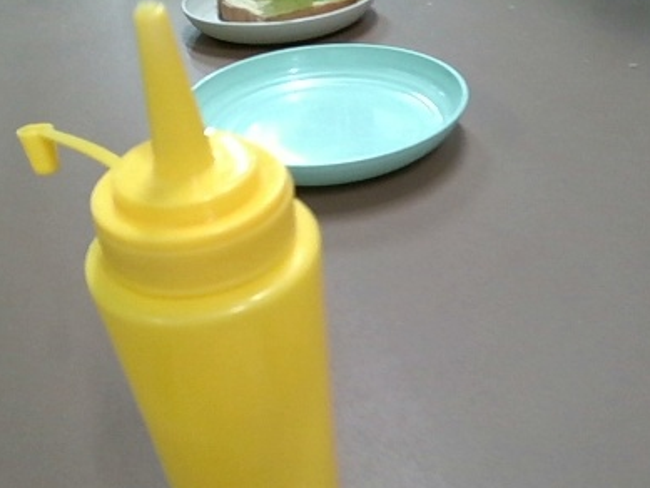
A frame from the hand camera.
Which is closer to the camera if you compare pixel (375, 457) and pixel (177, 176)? pixel (177, 176)
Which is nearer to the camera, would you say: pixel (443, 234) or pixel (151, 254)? pixel (151, 254)
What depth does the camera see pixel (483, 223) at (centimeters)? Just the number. 36.5
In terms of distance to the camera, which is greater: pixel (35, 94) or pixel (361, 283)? pixel (35, 94)
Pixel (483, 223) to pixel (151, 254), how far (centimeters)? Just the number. 28.4
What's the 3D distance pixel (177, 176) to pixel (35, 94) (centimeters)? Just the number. 52.8
